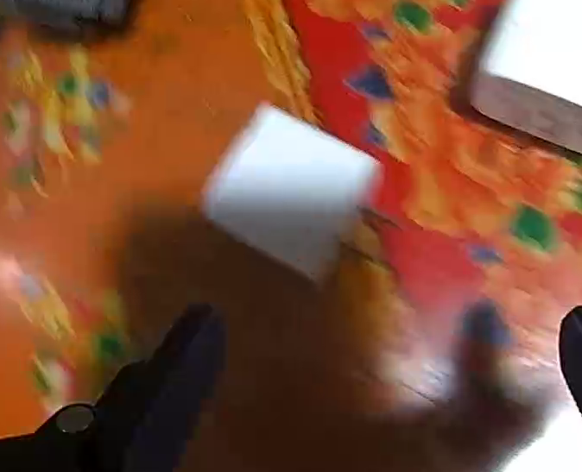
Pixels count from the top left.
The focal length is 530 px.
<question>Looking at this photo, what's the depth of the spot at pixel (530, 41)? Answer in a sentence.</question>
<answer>The camera sees the spot at pixel (530, 41) at a depth of 6.2 in.</answer>
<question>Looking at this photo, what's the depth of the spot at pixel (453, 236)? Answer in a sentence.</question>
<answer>The camera sees the spot at pixel (453, 236) at a depth of 7.1 in.</answer>
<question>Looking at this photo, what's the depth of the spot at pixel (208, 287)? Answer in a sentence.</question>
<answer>The camera sees the spot at pixel (208, 287) at a depth of 7.6 in.</answer>
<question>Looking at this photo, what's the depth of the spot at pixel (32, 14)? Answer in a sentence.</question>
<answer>The camera sees the spot at pixel (32, 14) at a depth of 8.1 in.</answer>
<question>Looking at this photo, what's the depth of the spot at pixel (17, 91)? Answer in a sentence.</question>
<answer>The camera sees the spot at pixel (17, 91) at a depth of 9.3 in.</answer>
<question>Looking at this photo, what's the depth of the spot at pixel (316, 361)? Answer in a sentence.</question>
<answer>The camera sees the spot at pixel (316, 361) at a depth of 7.0 in.</answer>
